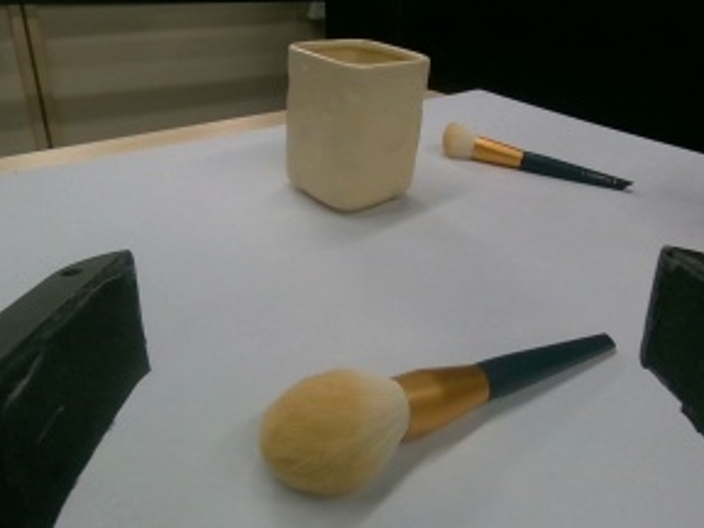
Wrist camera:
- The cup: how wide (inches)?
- around 3.8 inches
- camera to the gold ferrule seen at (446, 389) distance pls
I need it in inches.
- around 8.4 inches
